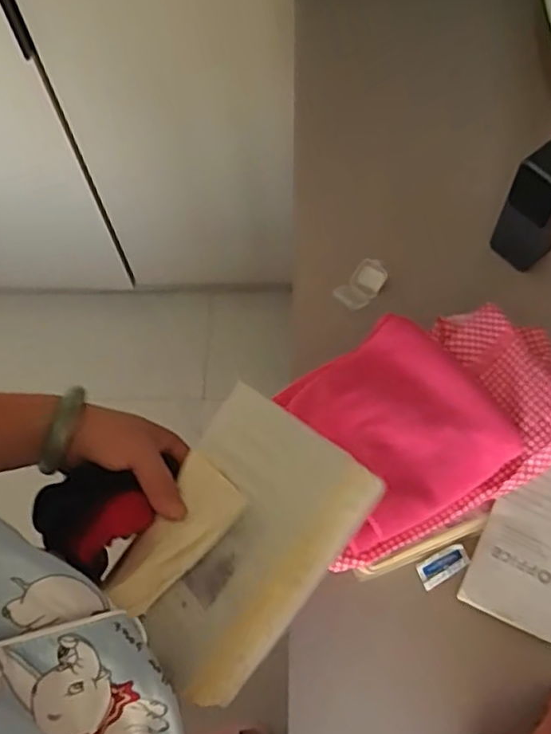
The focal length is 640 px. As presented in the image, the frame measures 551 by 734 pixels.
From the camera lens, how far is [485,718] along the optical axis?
1.690 feet

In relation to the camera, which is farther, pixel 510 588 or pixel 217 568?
pixel 510 588

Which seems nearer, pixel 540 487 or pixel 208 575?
pixel 208 575

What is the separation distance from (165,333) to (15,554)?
57.74 inches

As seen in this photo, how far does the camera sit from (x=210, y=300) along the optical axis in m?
1.68

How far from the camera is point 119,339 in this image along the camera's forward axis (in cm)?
178.5

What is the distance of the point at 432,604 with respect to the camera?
0.56 metres

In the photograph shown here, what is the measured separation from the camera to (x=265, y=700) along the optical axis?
1.20m

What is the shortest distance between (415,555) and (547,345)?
0.24 meters

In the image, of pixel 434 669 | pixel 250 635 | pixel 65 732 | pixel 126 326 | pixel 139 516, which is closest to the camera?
pixel 65 732

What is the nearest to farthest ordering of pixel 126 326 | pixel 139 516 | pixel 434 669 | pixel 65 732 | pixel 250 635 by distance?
pixel 65 732 → pixel 250 635 → pixel 139 516 → pixel 434 669 → pixel 126 326

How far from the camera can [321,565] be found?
428mm

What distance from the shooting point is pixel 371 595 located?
0.57 metres

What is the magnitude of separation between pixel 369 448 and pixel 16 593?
35.2 centimetres

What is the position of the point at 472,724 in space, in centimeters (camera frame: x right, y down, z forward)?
(17.0, 30.8, 51.3)

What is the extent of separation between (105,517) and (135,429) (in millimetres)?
70

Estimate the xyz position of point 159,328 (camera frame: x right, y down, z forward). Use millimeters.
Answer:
(-309, -98, 1745)

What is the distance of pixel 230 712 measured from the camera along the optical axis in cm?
119.1

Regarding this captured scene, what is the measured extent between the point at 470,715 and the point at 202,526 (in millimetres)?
296

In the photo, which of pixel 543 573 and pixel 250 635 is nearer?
pixel 250 635

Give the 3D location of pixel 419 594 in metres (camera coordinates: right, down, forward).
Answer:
(0.133, 0.210, 0.566)

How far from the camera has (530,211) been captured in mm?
644

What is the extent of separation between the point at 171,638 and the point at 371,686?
0.22 metres
